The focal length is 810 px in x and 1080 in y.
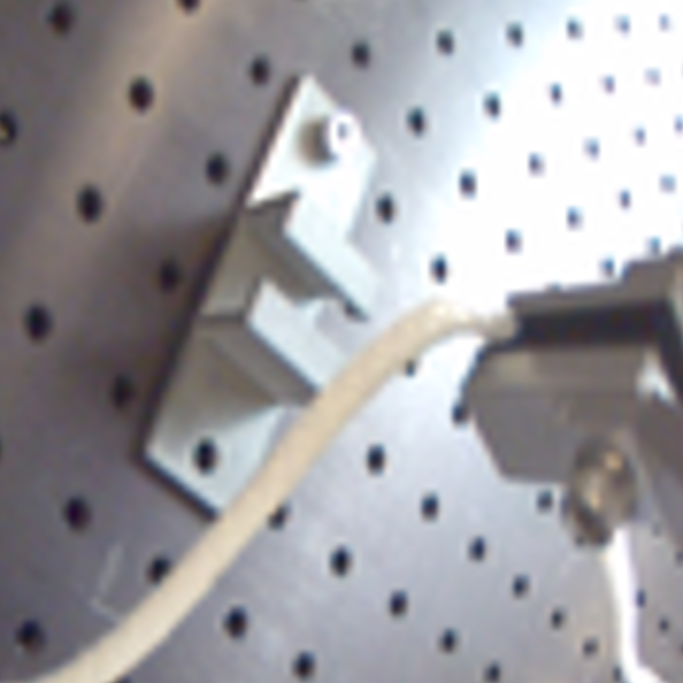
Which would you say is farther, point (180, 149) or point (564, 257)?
point (564, 257)

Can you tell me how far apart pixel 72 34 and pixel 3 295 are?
4.9cm

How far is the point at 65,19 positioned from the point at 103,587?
4.14 inches

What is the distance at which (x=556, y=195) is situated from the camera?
278 millimetres

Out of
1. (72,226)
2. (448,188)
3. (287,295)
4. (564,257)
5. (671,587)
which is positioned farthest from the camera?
(671,587)

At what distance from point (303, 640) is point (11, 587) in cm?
8.2

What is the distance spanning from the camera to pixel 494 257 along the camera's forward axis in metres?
0.259

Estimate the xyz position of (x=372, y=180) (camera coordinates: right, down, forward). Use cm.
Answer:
(0.9, -3.5, 23.0)

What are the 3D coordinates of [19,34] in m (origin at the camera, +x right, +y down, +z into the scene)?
(-0.073, -0.053, 0.170)

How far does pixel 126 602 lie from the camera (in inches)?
7.29

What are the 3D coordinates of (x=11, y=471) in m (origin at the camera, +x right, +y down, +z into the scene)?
(-0.074, 0.022, 0.169)

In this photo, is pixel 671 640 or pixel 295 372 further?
pixel 671 640

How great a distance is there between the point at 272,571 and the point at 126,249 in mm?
74

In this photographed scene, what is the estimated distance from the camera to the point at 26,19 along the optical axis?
17.1 centimetres

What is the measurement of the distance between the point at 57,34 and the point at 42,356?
57mm

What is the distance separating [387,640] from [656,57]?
0.217 metres

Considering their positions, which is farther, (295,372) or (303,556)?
(303,556)

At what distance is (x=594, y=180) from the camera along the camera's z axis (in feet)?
0.955

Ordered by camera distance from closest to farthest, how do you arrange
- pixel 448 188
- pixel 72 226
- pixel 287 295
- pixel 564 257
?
pixel 72 226 → pixel 287 295 → pixel 448 188 → pixel 564 257

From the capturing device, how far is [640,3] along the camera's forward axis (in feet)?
1.030

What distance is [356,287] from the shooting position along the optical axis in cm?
19.1

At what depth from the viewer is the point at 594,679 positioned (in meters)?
0.293

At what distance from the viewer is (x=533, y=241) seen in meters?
0.270
